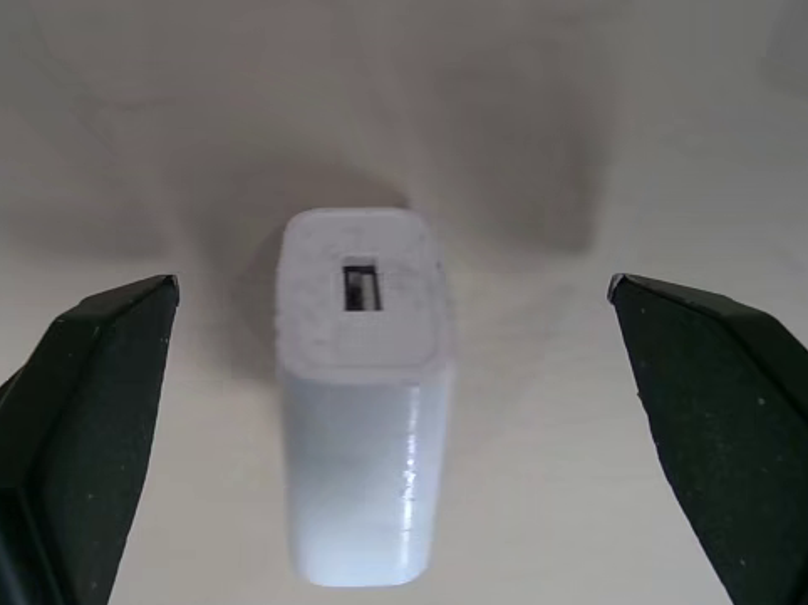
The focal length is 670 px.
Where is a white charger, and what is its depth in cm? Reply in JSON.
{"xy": [361, 389], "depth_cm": 8.2}
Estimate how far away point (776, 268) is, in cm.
11.3
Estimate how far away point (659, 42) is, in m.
0.090
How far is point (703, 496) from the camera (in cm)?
7.8
